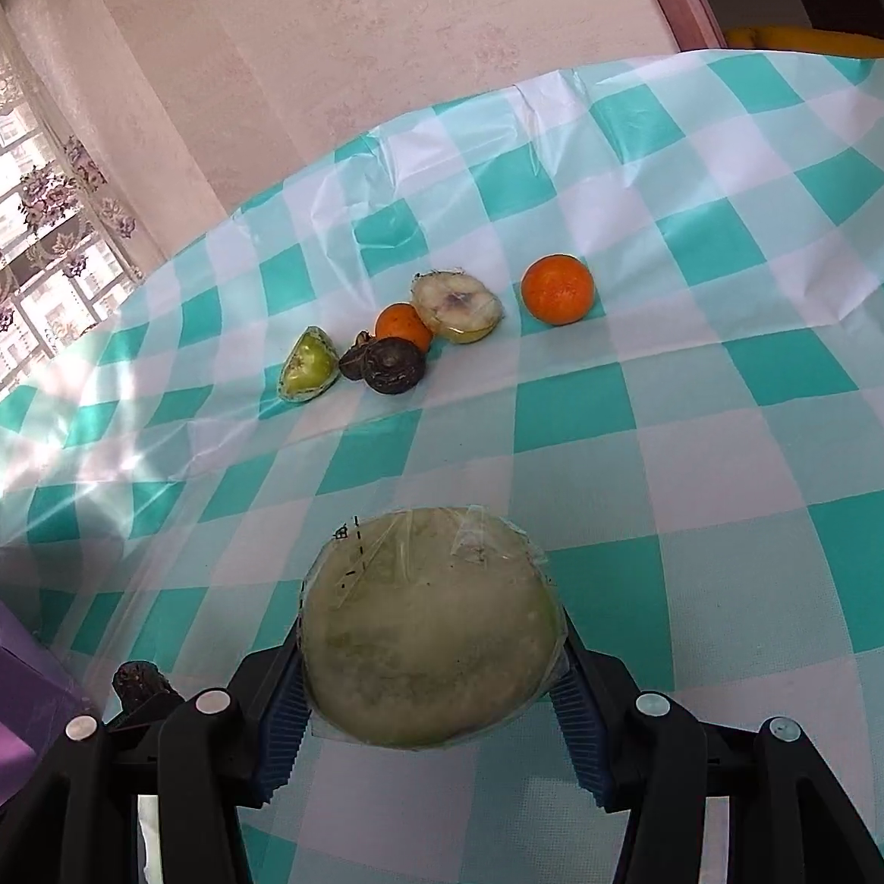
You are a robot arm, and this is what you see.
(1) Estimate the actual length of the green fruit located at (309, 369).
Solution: around 2.1 in
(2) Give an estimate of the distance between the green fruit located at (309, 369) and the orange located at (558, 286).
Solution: around 7.2 in
